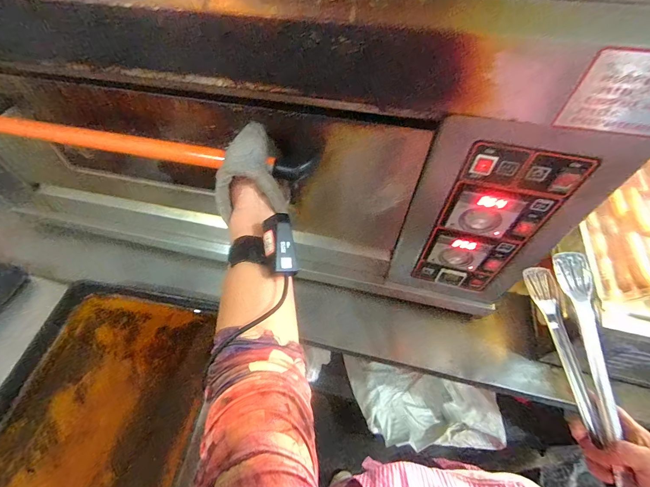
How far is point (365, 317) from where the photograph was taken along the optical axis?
82.5 centimetres

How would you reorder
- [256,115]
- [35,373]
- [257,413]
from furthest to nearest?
[35,373] > [256,115] > [257,413]

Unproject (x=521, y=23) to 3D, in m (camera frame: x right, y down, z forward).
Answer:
(0.181, -0.203, 0.308)

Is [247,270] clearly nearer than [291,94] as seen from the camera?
Yes

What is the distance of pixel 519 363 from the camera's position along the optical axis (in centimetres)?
76.8

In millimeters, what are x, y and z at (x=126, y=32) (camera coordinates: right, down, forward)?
(-251, -266, 394)

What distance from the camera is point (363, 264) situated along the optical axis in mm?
808

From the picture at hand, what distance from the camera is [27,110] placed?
1.972 feet

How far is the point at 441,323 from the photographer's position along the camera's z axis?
0.80 m

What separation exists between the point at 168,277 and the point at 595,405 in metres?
1.06

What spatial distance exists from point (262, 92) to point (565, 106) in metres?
0.35

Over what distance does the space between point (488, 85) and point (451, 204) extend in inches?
8.17

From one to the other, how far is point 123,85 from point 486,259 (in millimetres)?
676

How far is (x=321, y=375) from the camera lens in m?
1.23

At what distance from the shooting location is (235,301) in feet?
1.17

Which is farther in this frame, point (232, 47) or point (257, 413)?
point (232, 47)

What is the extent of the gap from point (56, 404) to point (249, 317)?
603 millimetres

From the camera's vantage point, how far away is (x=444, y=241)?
0.60 meters

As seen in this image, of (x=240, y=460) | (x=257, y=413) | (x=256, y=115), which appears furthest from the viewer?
(x=256, y=115)

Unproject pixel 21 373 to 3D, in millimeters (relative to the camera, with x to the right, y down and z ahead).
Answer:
(-648, 277, 655)

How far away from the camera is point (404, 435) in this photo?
1.08 m

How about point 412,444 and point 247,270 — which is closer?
point 247,270

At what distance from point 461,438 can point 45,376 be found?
1191 millimetres
